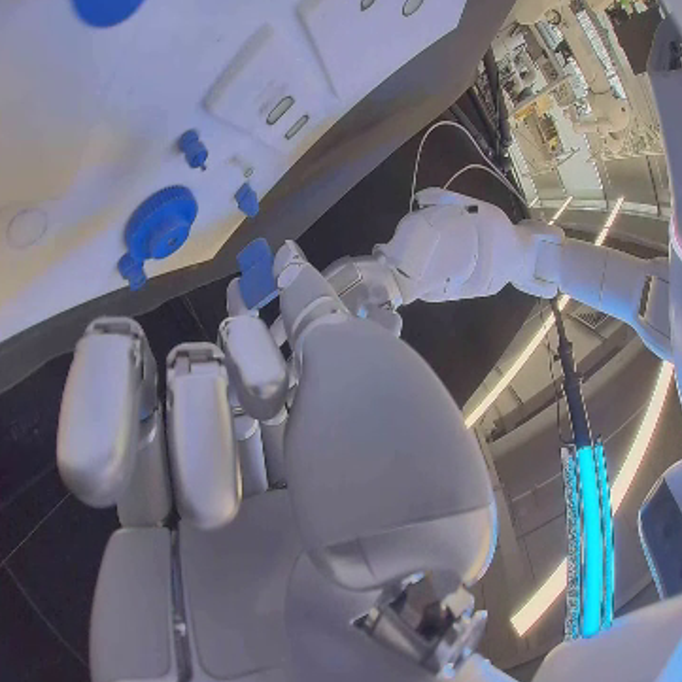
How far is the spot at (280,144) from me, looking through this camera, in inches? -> Roughly 8 in.
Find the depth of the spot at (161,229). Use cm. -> Roughly 15 cm.
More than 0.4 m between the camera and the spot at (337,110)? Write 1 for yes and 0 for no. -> 0
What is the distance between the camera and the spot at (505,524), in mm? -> Roughly 1897 mm.
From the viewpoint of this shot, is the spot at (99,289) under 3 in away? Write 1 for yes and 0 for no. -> 0
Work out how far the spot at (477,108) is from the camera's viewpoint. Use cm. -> Roughly 59 cm.
